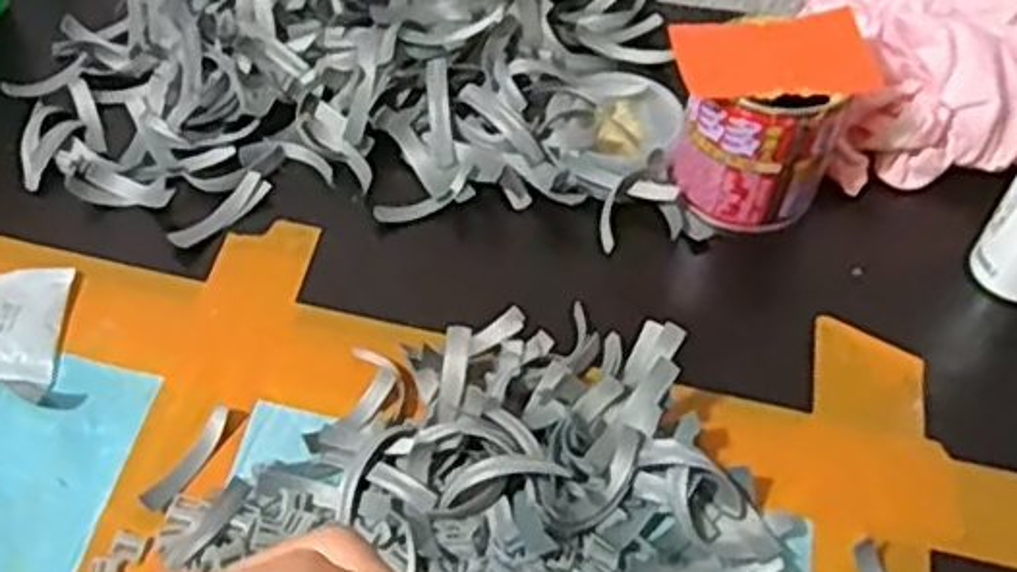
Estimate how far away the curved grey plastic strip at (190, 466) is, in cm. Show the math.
Opposite edges: (231, 411), (146, 510)
Actual size ~ 5.2 cm
Apparent size = sqrt((231 - 146)**2 + (510 - 411)**2) = 130 px
Focal length ~ 1090 px
Distance = focal length * actual size / apparent size = 1090 * 5.2 / 130 = 43.6 cm
